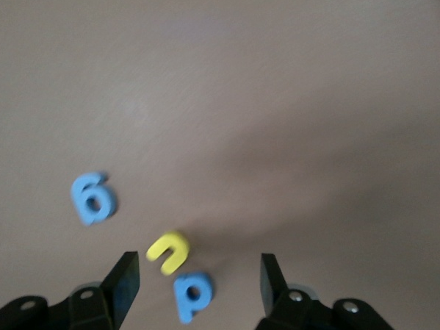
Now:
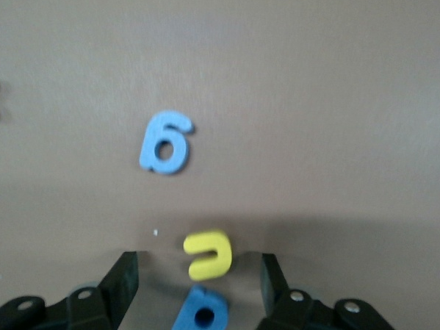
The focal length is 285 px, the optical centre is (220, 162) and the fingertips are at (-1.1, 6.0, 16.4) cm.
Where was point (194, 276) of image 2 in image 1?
[167, 271]
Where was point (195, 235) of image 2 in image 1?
[152, 246]
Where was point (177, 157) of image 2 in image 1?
[105, 203]
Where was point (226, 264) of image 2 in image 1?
[184, 254]
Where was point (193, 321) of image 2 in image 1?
[187, 299]
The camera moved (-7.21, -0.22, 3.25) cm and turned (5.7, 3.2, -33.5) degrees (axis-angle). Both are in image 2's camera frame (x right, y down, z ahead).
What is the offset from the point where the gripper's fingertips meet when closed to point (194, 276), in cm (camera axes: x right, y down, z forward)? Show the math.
Same point in image 1: (167, 271)
Lens distortion: small
Without the rotation = (167, 271) rotated by (-5.7, -3.2, 33.5) degrees = (86, 250)
Shift in x = 86 − 194 = -108 px
Pixels from centre = 86 − 220 = -134 px
Depth = (focal length × move right − pixels from centre × move ahead) ÷ shift = (285 × (-7.21) − (-134) × 3.25) ÷ (-108) = (-2054.85 − (-435.5)) ÷ (-108) = -1619.35 ÷ (-108) = 15.0 cm
Right of the camera = (x − centre x) × depth ÷ focal length = (194 − 220) × 15.0 ÷ 285 = -1.4 cm
Down from the camera = (y − centre y) × depth ÷ focal length = (276 − 162) × 15.0 ÷ 285 = 6.0 cm
From the fingertips = (right, down, depth) − fingertips = (-1.4, 6.0, 15.0) − (-1.1, 6.0, 16.4) = (-0.3, 0.0, -1.4) cm
Between the fingers? yes
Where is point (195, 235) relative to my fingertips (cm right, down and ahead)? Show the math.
Same point in image 1: (152, 246)
Lens distortion: small
Without the rotation = (152, 246) rotated by (-5.7, -3.2, 33.5) degrees = (88, 219)
Shift in x = 88 − 195 = -107 px
Pixels from centre = 88 − 220 = -132 px
Depth = (focal length × move right − pixels from centre × move ahead) ÷ shift = (285 × (-7.21) − (-132) × 3.25) ÷ (-107) = (-2054.85 − (-429)) ÷ (-107) = -1625.85 ÷ (-107) = 15.2 cm
Right of the camera = (x − centre x) × depth ÷ focal length = (195 − 220) × 15.2 ÷ 285 = -1.3 cm
Down from the camera = (y − centre y) × depth ÷ focal length = (235 − 162) × 15.2 ÷ 285 = 3.9 cm
From the fingertips = (right, down, depth) − fingertips = (-1.3, 3.9, 15.2) − (-1.1, 6.0, 16.4) = (-0.2, -2.1, -1.2) cm
Between the fingers? no
